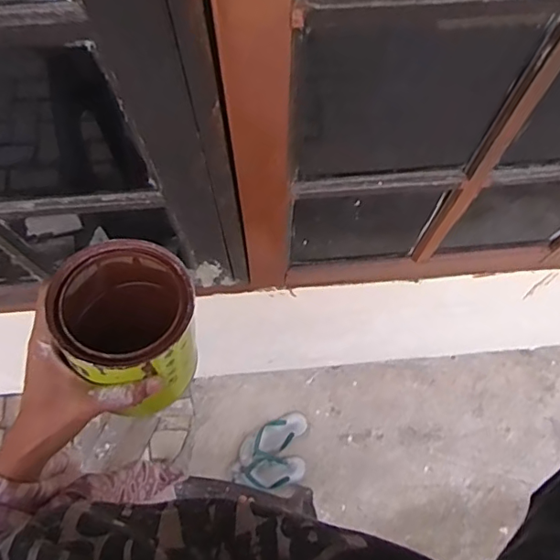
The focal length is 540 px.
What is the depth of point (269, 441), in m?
1.780
